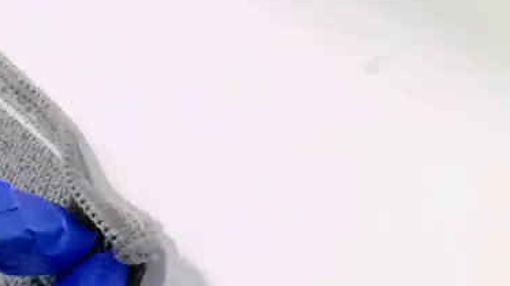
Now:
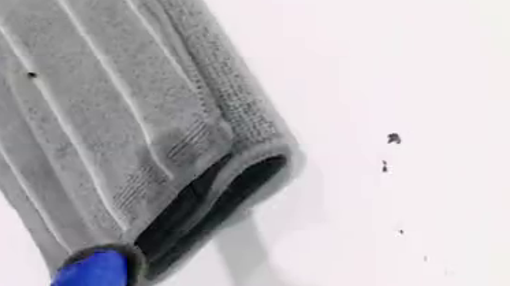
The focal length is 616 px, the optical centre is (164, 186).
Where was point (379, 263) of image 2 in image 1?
out of view
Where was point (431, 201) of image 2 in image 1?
out of view
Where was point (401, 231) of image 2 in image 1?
out of view
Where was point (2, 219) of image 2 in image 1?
out of view
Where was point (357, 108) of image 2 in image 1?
out of view
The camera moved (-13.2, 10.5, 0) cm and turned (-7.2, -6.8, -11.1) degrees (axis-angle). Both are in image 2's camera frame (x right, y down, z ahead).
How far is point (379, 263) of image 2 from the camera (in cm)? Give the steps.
Match in image 1: out of view, so can't triangulate
Estimated depth ≈ 19.4 cm
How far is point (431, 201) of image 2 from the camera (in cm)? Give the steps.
Match in image 1: out of view, so can't triangulate
Estimated depth ≈ 18.4 cm
